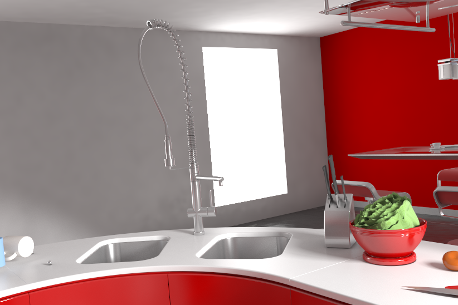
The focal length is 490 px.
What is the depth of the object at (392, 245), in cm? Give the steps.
Edge pixels: (349, 229), (426, 227)
Real span: about 24.1 cm
Span in pixels = sqrt((426 - 349)^2 + (229 - 227)^2) = 77 px
Distance = focal length * real span / span in pixels = 490 * 24.1 / 77 = 153.4 cm
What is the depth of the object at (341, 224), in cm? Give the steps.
Edge pixels: (339, 193), (341, 248)
Real span: about 19.6 cm
Span in pixels = sqrt((341 - 339)^2 + (248 - 193)^2) = 55 px
Distance = focal length * real span / span in pixels = 490 * 19.6 / 55 = 174.6 cm
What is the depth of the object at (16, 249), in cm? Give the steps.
Edge pixels: (3, 248), (33, 248)
Real span: about 11.5 cm
Span in pixels = 33 - 3 = 30 px
Distance = focal length * real span / span in pixels = 490 * 11.5 / 30 = 187.8 cm
